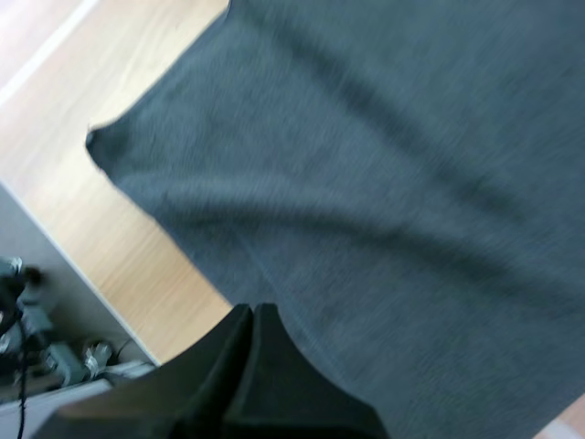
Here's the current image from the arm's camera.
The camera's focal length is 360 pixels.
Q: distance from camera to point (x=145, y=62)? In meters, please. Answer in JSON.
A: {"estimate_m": 0.35}
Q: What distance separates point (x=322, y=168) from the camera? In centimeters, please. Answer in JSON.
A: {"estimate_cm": 28}
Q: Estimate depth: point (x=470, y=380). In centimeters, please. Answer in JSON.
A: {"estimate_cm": 22}
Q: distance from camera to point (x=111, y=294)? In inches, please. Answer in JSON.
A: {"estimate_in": 11}
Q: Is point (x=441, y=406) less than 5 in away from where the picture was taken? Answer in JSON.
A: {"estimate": false}
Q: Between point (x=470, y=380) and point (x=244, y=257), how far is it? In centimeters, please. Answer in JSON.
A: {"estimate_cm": 17}
